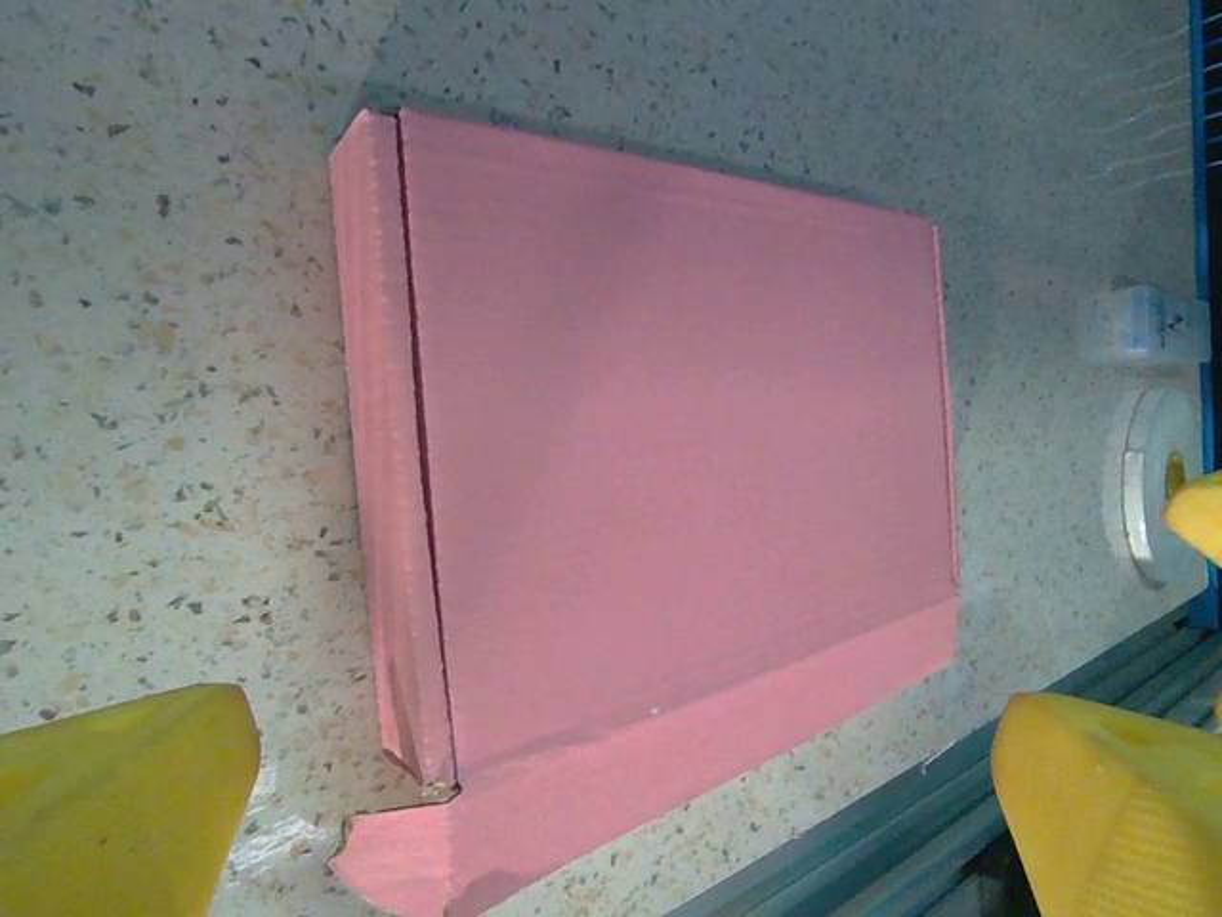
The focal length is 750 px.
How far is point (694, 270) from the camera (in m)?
0.181
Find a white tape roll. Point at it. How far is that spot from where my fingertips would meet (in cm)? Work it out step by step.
Where the fingertips would meet: at (621, 730), depth ≈ 9.3 cm
White tape roll: at (1159, 457), depth ≈ 44.9 cm
Ahead = object depth − fingertip depth = 44.9 − 9.3 = 35.6 cm
Right of the fingertips ≈ 33.4 cm
Down from the fingertips ≈ -3.4 cm
Distance = √(ahead² + right² + down²) = √(35.6² + 33.4² + (-3.4)²) = 48.9 cm
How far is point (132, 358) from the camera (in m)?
0.135
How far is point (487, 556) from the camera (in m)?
0.147
